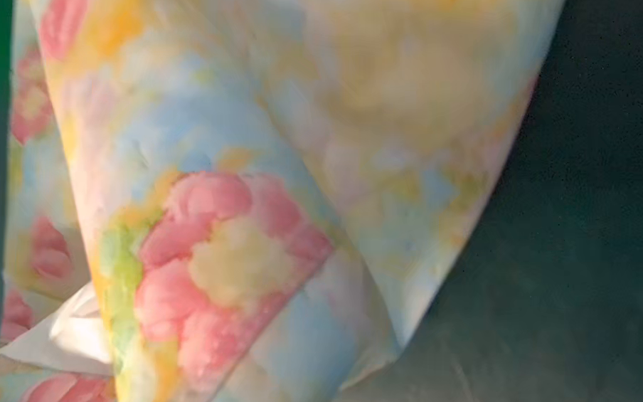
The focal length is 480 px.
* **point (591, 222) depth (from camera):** 18 centimeters.
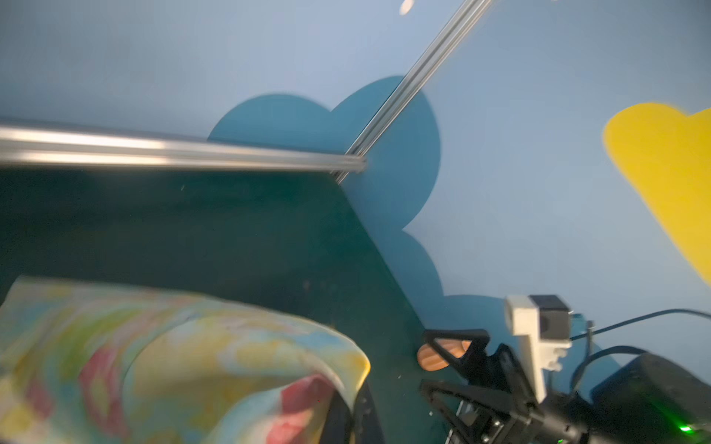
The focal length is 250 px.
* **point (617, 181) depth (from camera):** 43 centimeters.
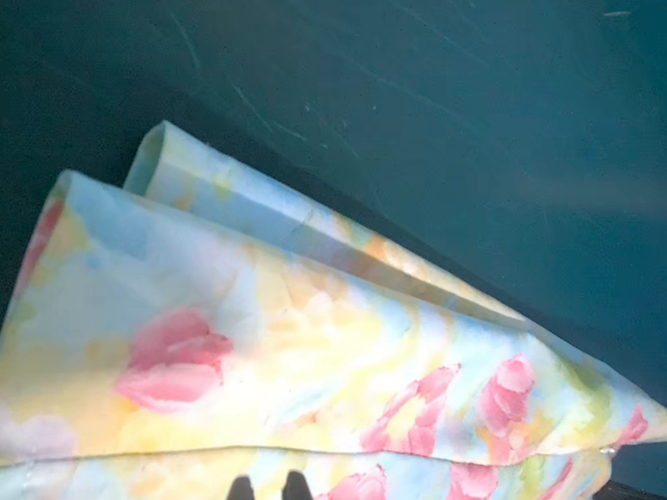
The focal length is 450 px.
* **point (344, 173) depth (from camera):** 15 centimeters.
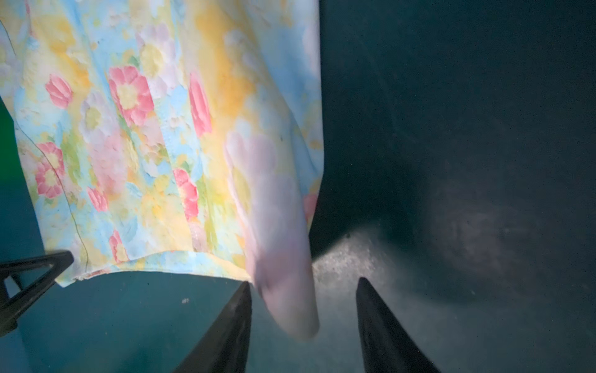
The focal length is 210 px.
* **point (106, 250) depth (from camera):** 23 centimeters.
